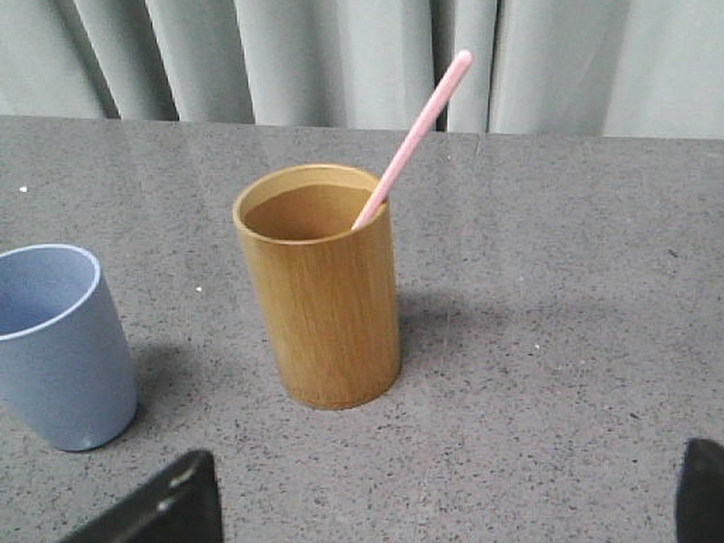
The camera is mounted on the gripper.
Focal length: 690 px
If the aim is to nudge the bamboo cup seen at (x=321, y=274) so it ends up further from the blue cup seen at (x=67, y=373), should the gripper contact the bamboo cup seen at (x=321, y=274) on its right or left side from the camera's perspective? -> left
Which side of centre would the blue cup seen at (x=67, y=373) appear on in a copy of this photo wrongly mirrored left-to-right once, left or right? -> right
